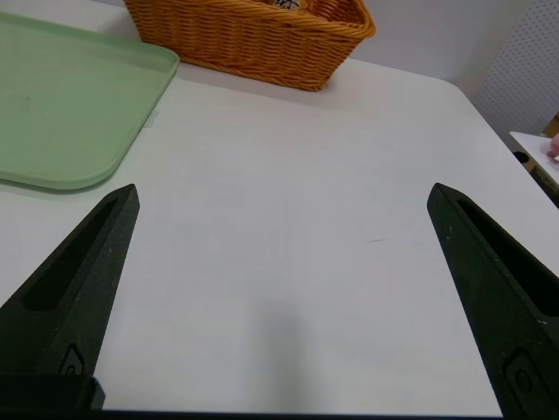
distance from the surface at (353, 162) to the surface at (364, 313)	17cm.
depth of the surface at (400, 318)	24cm.
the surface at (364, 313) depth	23cm.
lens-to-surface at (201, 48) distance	43cm.
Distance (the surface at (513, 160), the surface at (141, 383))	45cm.
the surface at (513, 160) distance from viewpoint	45cm.
